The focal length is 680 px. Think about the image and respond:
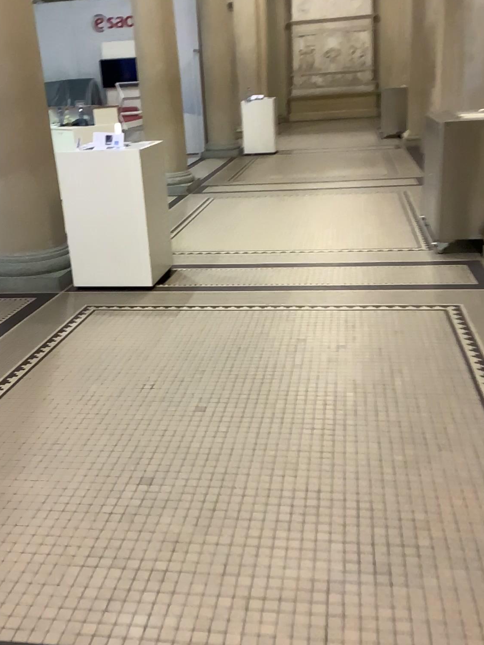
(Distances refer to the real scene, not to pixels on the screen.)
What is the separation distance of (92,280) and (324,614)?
136 inches

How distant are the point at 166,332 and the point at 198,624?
2338 millimetres

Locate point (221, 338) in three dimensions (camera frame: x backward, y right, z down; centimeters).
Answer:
(-393, -12, 9)

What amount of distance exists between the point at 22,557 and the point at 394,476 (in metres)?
1.31

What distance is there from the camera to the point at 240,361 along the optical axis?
3.61 metres

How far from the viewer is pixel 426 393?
3.13 meters

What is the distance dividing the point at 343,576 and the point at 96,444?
124cm

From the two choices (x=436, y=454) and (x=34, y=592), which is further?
(x=436, y=454)

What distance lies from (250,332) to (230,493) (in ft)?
5.33

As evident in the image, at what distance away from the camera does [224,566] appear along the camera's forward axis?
2.11m

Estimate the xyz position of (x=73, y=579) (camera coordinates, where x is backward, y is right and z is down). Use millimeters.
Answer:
(-2092, -510, 777)

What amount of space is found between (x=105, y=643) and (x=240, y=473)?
88 centimetres

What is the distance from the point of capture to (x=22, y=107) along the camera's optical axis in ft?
15.5

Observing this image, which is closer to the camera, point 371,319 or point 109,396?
point 109,396

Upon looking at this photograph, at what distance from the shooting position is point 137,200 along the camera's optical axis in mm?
4715

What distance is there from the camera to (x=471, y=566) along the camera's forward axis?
206 centimetres

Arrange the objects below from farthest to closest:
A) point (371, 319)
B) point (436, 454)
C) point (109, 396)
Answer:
point (371, 319)
point (109, 396)
point (436, 454)

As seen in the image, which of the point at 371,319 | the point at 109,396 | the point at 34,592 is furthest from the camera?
the point at 371,319

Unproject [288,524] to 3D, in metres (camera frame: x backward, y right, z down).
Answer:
(-2.29, 0.15, 0.67)

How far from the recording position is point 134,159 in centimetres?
463

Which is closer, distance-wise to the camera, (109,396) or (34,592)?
(34,592)

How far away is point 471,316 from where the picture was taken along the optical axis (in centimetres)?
405

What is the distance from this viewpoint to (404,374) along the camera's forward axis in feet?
11.0
